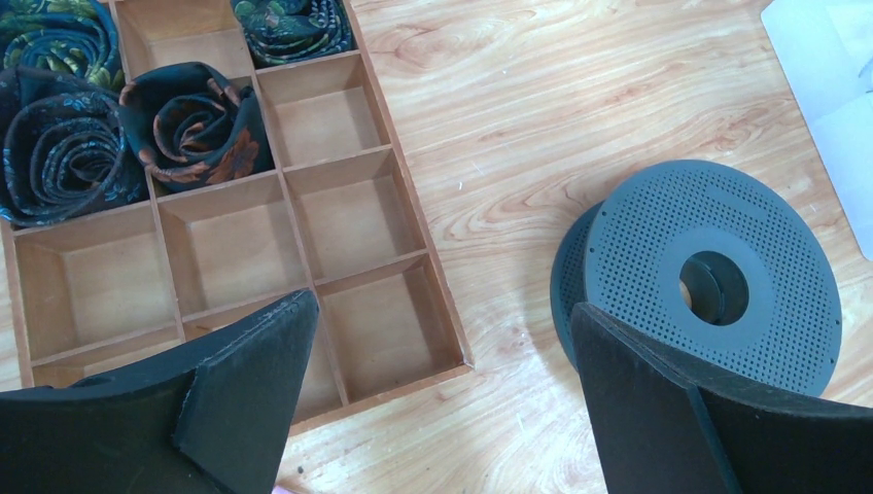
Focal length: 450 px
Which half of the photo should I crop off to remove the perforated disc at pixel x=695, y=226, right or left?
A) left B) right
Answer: B
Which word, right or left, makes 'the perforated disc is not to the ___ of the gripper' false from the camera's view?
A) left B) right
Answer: B
